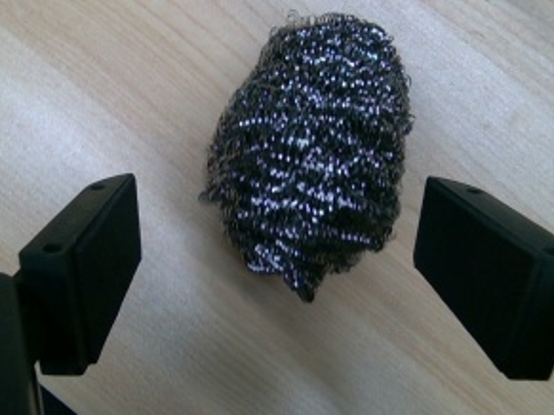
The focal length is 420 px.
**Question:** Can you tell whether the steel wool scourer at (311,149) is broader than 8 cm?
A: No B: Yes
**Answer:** A

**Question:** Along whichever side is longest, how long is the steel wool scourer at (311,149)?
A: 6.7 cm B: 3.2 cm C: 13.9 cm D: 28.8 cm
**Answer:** A

